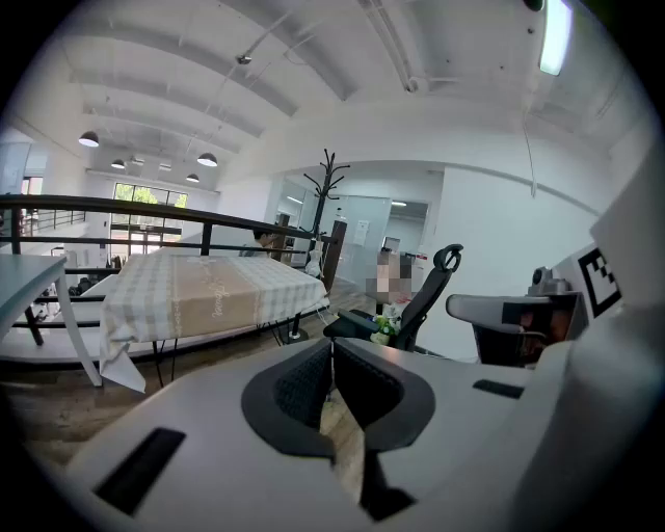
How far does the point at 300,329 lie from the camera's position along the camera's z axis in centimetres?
158.0

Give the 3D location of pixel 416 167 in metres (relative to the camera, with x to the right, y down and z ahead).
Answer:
(1.083, -1.233, 1.693)

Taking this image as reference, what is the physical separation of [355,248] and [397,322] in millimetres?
3141

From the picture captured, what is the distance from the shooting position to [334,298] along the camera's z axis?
2.709 meters

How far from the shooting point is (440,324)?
143.7 cm

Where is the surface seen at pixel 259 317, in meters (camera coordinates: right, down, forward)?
(-0.327, 0.244, 0.652)

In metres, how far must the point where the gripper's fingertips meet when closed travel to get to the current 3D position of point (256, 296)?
0.606

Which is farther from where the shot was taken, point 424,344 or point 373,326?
point 424,344

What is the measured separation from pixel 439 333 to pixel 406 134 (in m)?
2.409

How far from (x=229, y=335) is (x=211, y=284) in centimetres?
96.2

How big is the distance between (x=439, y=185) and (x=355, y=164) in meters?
2.149

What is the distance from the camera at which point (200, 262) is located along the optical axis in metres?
0.721

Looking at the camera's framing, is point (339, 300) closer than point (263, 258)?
No

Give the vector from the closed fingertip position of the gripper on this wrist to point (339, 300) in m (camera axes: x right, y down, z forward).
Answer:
(0.121, 0.595, 2.568)

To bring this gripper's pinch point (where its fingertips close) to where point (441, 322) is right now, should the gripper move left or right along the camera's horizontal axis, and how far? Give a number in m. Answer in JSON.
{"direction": "right", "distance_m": 1.166}

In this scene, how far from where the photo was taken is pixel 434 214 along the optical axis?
2956 mm

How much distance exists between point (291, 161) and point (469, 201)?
2.944 m

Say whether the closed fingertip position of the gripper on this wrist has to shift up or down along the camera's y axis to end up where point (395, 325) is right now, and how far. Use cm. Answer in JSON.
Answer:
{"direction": "down", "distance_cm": 34.9}

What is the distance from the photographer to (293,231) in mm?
1461

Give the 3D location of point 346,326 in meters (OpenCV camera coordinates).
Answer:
(0.099, 0.424, 1.005)

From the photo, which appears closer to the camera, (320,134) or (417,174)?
(320,134)

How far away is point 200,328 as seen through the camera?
44.2 centimetres

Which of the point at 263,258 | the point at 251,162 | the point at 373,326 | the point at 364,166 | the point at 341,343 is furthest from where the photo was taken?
the point at 251,162

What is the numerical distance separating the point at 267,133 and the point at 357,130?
2.771m

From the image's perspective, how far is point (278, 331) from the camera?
1.461 m

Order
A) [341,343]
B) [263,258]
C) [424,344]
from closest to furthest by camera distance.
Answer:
1. [341,343]
2. [263,258]
3. [424,344]

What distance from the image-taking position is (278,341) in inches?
52.54
